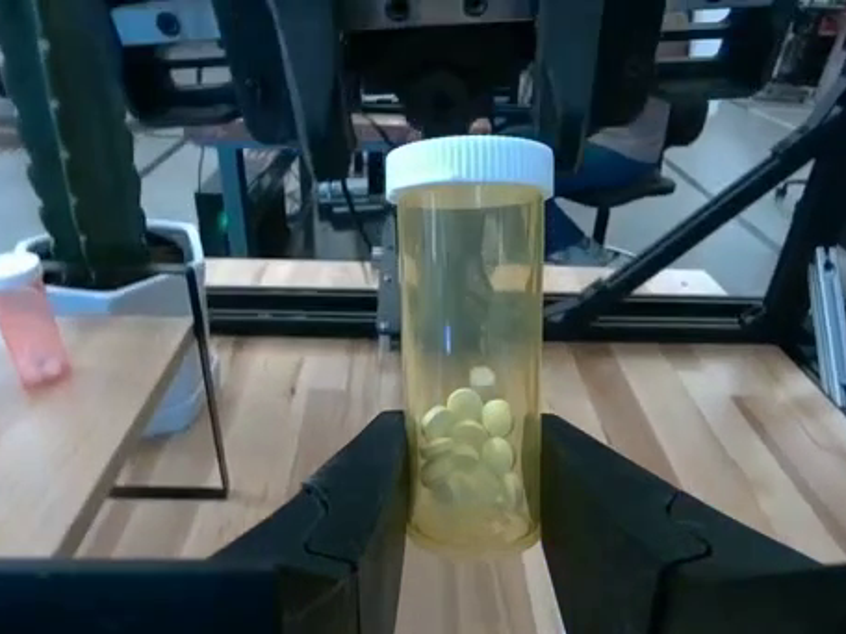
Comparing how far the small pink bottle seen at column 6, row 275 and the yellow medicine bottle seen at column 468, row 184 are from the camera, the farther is the small pink bottle.
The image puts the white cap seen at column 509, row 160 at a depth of 4 inches.
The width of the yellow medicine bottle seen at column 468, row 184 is 1 inch.
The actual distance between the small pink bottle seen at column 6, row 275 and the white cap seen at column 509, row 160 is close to 11 inches.
